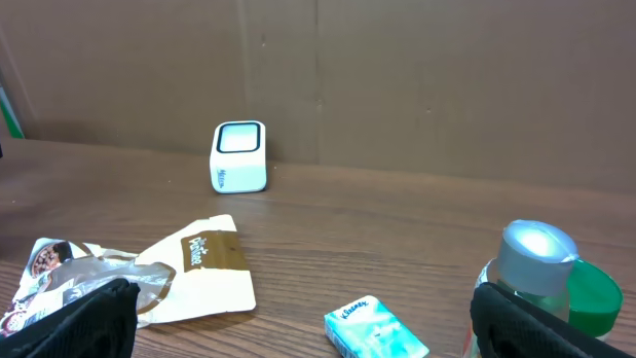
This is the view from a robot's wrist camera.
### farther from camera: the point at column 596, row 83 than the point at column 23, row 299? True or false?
True.

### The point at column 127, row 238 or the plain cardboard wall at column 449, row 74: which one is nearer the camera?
The point at column 127, row 238.

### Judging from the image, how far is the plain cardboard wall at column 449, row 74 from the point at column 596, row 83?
20.1 centimetres.

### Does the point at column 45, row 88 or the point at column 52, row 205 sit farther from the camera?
The point at column 45, row 88.

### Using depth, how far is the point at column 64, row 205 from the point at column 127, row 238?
17.6 centimetres.

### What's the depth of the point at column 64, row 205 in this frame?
52.1 centimetres.

